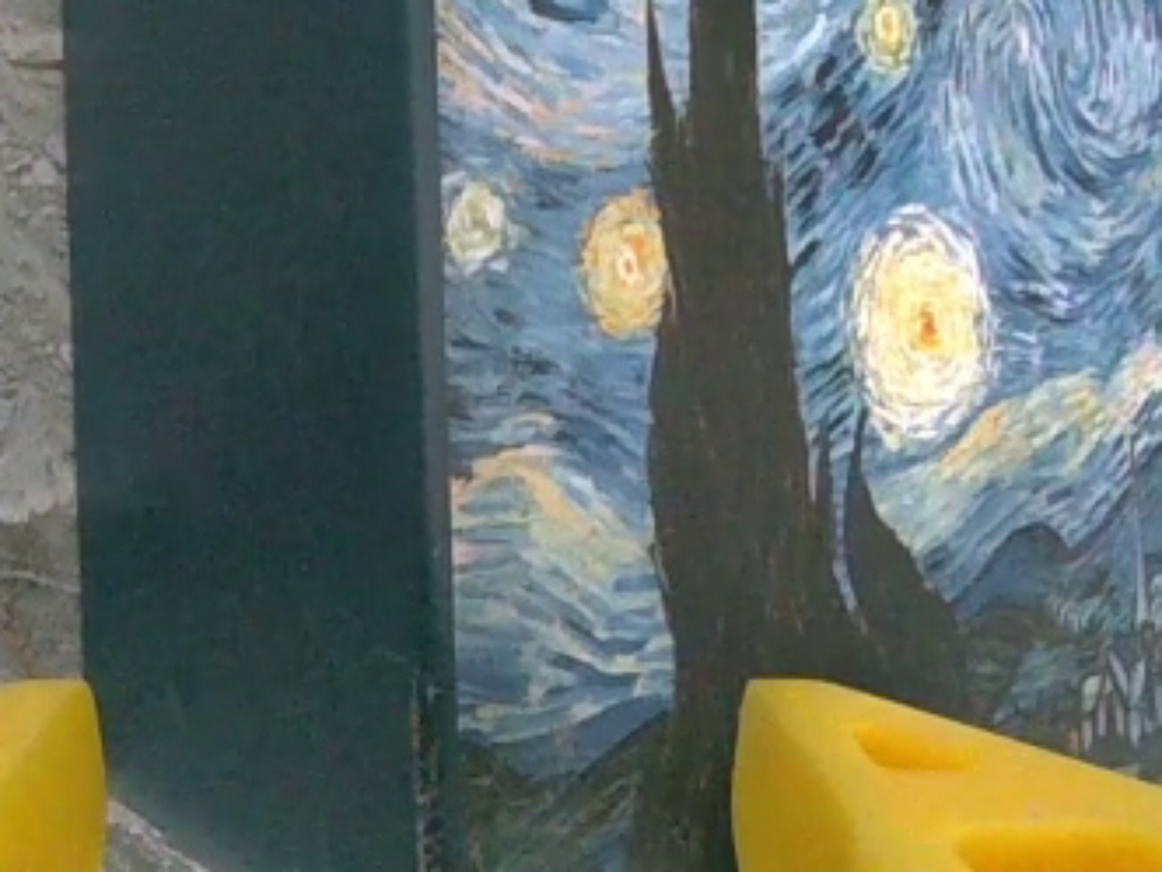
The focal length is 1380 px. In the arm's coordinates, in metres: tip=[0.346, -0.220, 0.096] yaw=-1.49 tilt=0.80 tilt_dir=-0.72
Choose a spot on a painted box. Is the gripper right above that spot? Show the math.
Painted box: pixel (726, 141)
Spot straight below the gripper: (339, 725)
Gap right in the image ≈ 0.034 m
Gap up in the image ≈ 0.045 m
Image right, in the arm's axes = (cos(yaw), sin(yaw)) = (cos(-1.49), sin(-1.49)) = (0.081, -0.997)
Image up, in the arm's axes = (-sin(yaw), cos(yaw)) = (0.997, 0.081)
Move = gap right * image right + gap up * image up = 0.034 * (0.081, -0.997) + 0.045 * (0.997, 0.081) = (0.048, -0.030) m
Target = tip + move = (0.346, -0.220) + (0.048, -0.030) = (0.394, -0.250) m
Length of the move = sqrt(0.048^2 + (-0.030)^2) = 0.057 m
Lined up (within 0.02 m)? 0.057 >= 0.02, so no
